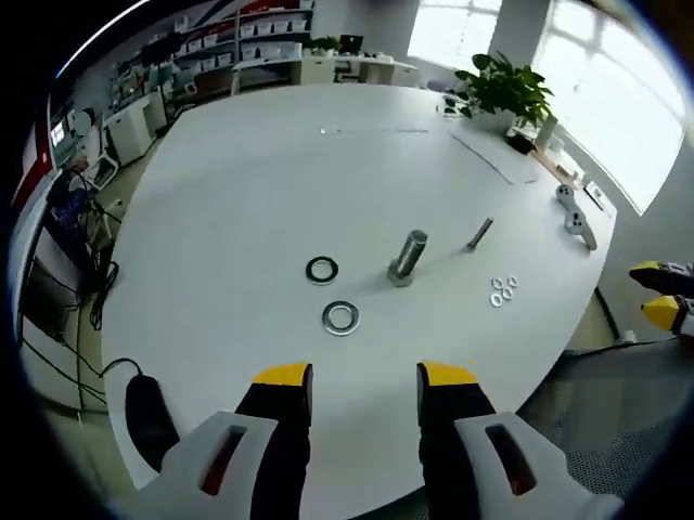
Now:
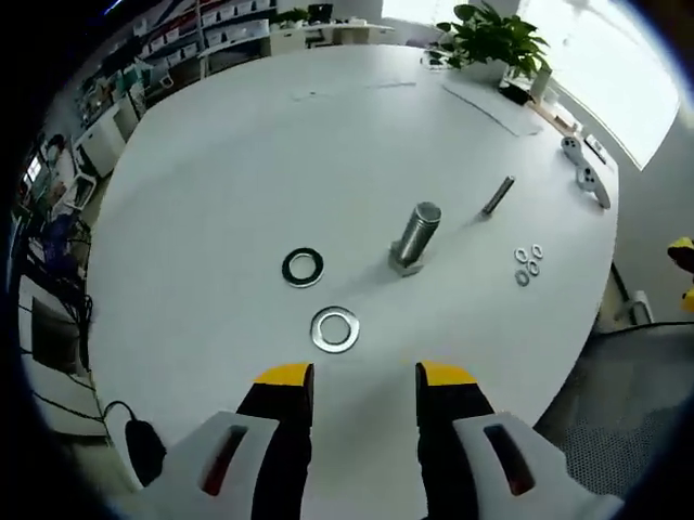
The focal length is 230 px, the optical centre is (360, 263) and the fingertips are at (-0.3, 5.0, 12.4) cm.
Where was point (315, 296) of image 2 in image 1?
[328, 292]
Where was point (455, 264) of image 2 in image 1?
[440, 283]
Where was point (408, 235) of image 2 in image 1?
[403, 254]
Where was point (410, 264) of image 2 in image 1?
[404, 277]
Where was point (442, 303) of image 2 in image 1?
[426, 311]
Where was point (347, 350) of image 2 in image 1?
[349, 335]
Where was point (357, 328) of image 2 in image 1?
[358, 320]
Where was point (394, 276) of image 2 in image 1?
[390, 286]
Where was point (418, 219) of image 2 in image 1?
[411, 241]
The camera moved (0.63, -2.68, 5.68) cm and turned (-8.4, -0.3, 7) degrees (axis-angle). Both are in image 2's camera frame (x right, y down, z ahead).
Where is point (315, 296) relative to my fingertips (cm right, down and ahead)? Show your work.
Match in image 1: (328, 292)
Lens distortion: small
Corrected for the turn = (328, 292) rotated by (8.4, 0.3, -7) degrees = (331, 262)
Disparity in y = 262 − 296 = -34 px
Pixels from centre = 262 − 263 = -1 px
Depth = (focal length × move down − pixels from centre × move ahead) ÷ disparity = (230 × (-2.68) − (-1) × 5.68) ÷ (-34) = (-616.4 − (-5.68)) ÷ (-34) = -610.72 ÷ (-34) = 18.0 cm
Right of the camera = (x − centre x) × depth ÷ focal length = (315 − 360) × 18.0 ÷ 230 = -3.5 cm
Down from the camera = (y − centre y) × depth ÷ focal length = (296 − 263) × 18.0 ÷ 230 = 2.6 cm
Offset = (right, down, depth) − fingertips = (-3.5, 2.6, 18.0) − (-0.3, 5.0, 12.4) = (-3.2, -2.4, 5.6) cm
Would closing now pinch that exact spot? no
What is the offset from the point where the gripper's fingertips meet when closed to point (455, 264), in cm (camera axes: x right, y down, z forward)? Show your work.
Match in image 1: (440, 283)
Lens distortion: small
Corrected for the turn = (440, 283) rotated by (8.4, 0.3, -7) degrees = (441, 239)
Disparity in y = 239 − 264 = -25 px
Pixels from centre = 239 − 263 = -24 px
Depth = (focal length × move down − pixels from centre × move ahead) ÷ disparity = (230 × (-2.68) − (-24) × 5.68) ÷ (-25) = (-616.4 − (-136.32)) ÷ (-25) = -480.08 ÷ (-25) = 19.2 cm
Right of the camera ≈ 8.4 cm
Down from the camera ≈ 0.1 cm
Offset = (right, down, depth) − fingertips = (8.4, 0.1, 19.2) − (-0.3, 5.0, 12.4) = (8.7, -4.9, 6.8) cm
Would closing now pinch that exact spot? no
